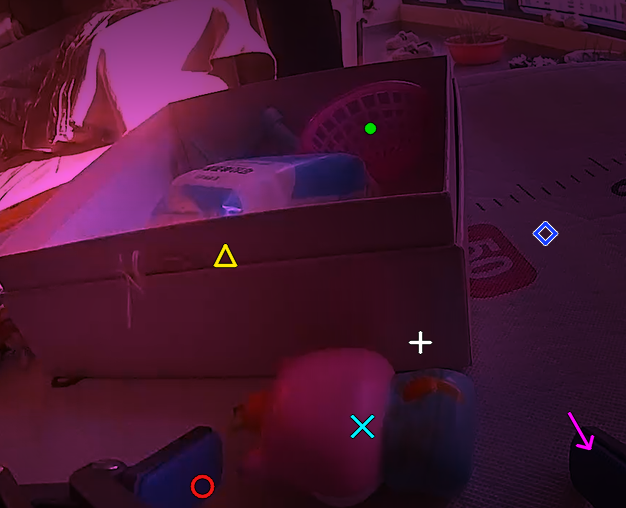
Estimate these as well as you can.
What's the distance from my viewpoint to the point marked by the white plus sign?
about 7.0 inches
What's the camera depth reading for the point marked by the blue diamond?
about 9.5 inches
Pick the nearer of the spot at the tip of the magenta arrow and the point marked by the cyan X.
the spot at the tip of the magenta arrow
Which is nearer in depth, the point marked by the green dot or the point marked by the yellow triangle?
the point marked by the yellow triangle
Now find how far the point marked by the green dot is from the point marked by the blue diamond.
about 4.3 inches
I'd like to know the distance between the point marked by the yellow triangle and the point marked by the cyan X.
about 2.9 inches
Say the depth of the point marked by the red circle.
about 4.5 inches
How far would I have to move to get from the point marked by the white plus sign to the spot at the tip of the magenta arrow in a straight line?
about 3.0 inches
